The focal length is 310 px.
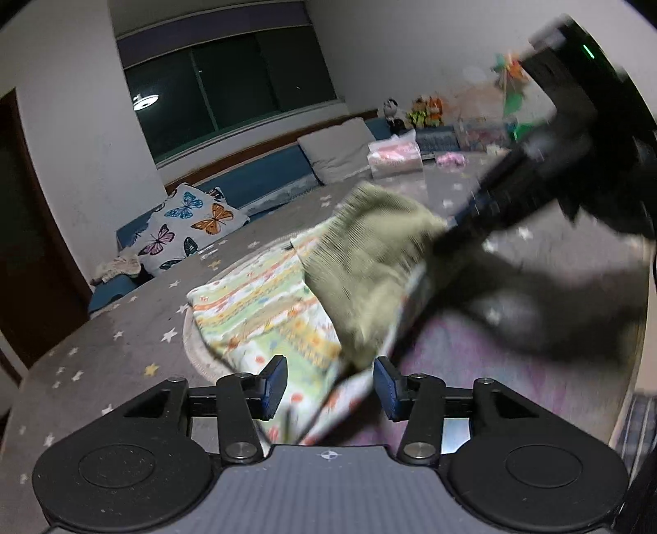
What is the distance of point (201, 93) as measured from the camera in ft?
6.961

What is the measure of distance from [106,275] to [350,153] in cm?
171.6

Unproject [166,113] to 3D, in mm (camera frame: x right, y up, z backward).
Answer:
(-1395, 1492, -2009)

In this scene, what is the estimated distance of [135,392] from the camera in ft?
0.857

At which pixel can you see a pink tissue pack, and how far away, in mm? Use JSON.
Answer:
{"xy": [394, 158], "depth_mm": 624}

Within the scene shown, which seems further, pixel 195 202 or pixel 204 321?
pixel 195 202

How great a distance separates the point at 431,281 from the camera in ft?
0.728

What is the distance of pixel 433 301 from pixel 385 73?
275.8 centimetres

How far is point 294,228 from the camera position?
0.524m

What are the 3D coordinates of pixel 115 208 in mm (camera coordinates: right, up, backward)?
(-1364, 510, -1532)

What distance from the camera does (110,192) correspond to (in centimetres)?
148.4

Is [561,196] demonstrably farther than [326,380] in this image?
No

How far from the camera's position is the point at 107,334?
40.1 cm

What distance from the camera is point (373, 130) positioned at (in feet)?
7.253

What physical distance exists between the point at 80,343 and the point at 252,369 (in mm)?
433

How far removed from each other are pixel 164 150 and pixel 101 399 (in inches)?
99.63

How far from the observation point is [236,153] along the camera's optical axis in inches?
82.59

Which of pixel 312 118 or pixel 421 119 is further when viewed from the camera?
pixel 312 118

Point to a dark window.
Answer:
[230, 90]
